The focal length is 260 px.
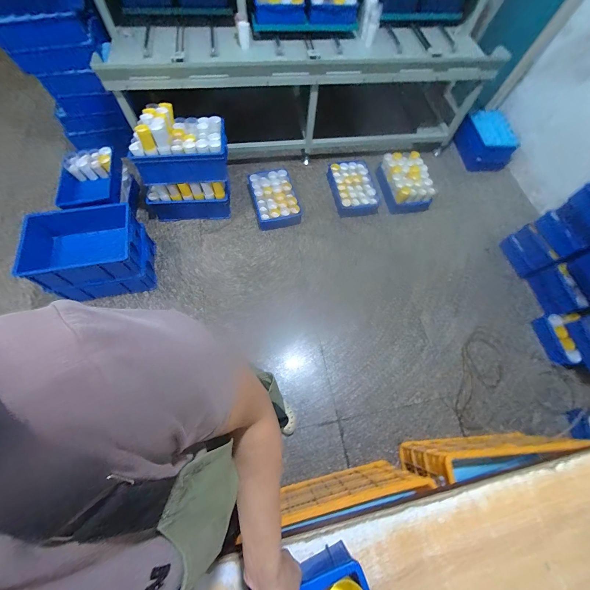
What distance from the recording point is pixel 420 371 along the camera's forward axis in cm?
133.6

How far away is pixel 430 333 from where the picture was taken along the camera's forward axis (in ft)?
4.64

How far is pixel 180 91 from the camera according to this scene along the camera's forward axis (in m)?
1.33

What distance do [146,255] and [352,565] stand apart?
1.44m

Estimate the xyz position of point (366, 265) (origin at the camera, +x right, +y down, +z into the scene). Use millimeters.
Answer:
(425, -179, 1570)

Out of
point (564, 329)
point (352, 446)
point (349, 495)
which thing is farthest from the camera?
point (564, 329)

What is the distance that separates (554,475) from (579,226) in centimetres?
132.0

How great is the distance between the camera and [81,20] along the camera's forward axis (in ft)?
3.90

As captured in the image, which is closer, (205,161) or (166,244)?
(205,161)

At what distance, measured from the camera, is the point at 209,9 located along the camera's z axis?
4.590ft

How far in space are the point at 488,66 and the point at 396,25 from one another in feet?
1.80

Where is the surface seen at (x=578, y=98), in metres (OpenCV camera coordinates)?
(1.551, -1.076, 1.438)

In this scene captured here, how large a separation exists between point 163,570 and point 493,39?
2.59 m

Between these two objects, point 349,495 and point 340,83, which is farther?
point 340,83

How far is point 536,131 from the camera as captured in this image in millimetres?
1614

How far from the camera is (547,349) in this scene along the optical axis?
135.3 cm

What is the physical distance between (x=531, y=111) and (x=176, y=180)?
2.16m

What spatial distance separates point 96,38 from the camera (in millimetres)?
1278

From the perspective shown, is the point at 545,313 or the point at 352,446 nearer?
the point at 352,446

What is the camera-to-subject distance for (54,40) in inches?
46.60

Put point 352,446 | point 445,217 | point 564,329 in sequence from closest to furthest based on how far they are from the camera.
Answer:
point 352,446
point 564,329
point 445,217

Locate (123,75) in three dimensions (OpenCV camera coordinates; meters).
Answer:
(-0.801, -1.029, 1.229)

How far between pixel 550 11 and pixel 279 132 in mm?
1555
